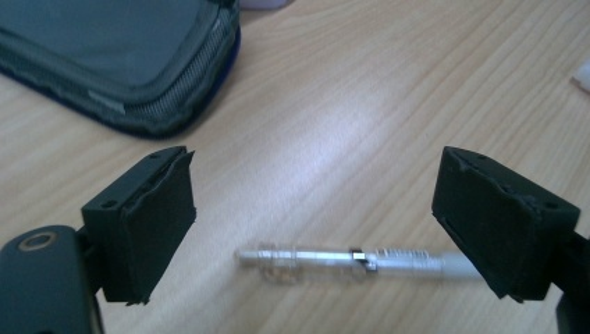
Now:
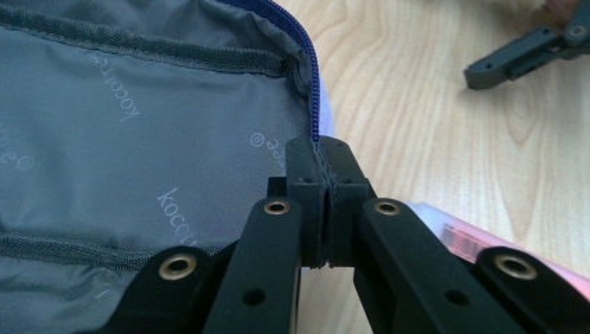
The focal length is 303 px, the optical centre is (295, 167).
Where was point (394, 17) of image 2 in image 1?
out of view
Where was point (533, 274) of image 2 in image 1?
on the gripper
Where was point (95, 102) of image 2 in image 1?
out of view
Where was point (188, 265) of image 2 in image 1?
on the gripper
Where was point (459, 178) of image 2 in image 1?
out of view
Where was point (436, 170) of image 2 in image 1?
out of view
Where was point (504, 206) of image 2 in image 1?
out of view
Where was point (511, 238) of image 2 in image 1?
out of view
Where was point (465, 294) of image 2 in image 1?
on the gripper
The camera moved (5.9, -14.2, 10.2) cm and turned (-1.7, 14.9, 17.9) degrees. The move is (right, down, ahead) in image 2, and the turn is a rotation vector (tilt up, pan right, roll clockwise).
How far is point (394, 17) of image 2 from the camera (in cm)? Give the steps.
Match in image 1: out of view, so can't triangulate
Estimated depth ≈ 20.2 cm
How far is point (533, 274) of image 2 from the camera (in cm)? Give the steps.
Match in image 1: it moves with the camera, so can't triangulate
Estimated depth ≈ 5.7 cm
